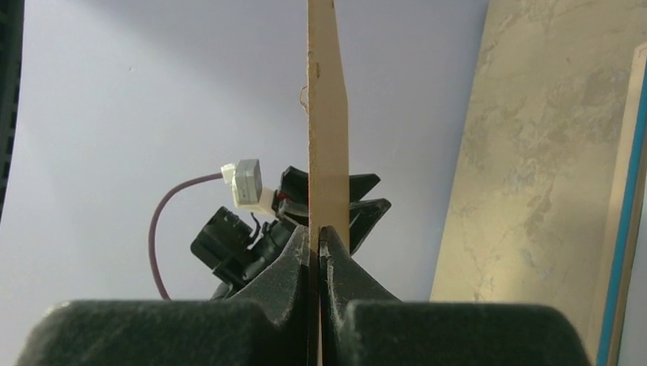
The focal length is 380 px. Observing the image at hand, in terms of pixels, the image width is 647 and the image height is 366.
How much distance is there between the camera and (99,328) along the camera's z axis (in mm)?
32

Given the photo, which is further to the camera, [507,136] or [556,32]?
[507,136]

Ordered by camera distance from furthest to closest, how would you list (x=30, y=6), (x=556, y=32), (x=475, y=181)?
(x=30, y=6), (x=475, y=181), (x=556, y=32)

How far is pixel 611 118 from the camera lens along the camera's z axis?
388 millimetres

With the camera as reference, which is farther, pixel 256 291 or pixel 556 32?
pixel 556 32

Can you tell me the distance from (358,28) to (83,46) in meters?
0.563

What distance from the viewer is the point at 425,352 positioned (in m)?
0.031

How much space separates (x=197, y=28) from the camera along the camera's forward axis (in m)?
0.771

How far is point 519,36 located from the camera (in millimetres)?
602

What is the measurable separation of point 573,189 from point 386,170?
1.348ft

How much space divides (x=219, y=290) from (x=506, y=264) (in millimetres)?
398

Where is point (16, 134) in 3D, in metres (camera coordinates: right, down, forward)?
(-0.632, -0.100, 0.764)

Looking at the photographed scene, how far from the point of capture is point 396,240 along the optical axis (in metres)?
0.815

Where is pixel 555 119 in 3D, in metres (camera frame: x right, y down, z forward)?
(0.292, -0.080, 0.479)

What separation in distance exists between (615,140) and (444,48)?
48.3cm

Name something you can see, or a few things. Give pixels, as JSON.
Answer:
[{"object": "board", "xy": [326, 110]}]

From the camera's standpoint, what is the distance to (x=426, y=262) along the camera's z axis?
2.689 feet

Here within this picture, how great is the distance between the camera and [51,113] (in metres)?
0.765
